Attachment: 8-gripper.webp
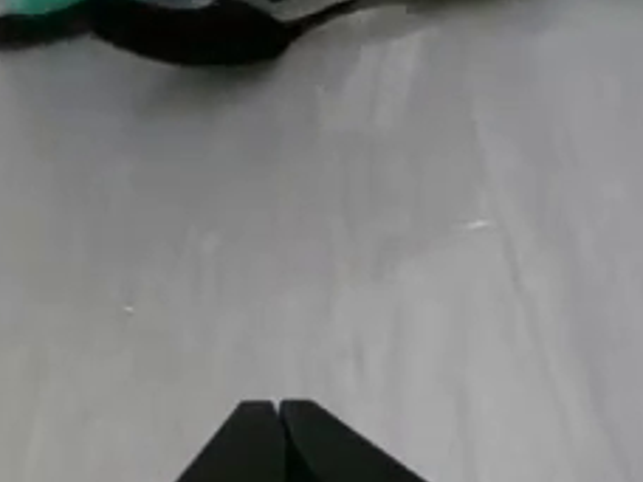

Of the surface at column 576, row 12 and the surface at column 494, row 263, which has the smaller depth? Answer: The surface at column 494, row 263
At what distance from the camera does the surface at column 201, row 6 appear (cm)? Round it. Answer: 30 centimeters
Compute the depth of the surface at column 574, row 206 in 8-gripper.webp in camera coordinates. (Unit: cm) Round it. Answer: 24 centimeters
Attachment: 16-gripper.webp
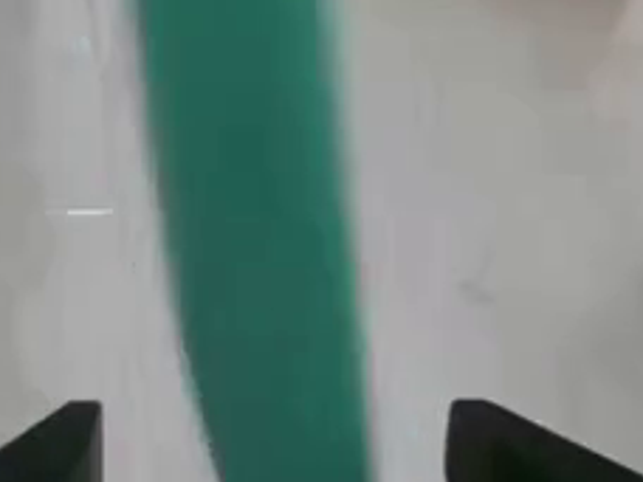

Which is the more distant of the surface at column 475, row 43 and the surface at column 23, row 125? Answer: The surface at column 475, row 43
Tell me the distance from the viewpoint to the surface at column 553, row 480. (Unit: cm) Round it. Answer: 8 centimeters
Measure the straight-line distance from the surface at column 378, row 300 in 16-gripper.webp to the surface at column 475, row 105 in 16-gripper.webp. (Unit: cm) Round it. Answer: 11 centimeters
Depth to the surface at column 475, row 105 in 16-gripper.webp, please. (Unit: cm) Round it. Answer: 38 centimeters
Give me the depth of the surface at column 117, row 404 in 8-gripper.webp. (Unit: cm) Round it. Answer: 22 centimeters
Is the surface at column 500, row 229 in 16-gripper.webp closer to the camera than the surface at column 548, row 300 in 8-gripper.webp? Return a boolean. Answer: False
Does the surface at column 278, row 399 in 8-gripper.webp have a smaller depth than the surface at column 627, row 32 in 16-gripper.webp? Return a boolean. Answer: True
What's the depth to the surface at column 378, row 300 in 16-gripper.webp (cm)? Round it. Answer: 30 centimeters
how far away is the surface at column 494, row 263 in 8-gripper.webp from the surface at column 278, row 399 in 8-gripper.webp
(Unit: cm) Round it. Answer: 6 centimeters
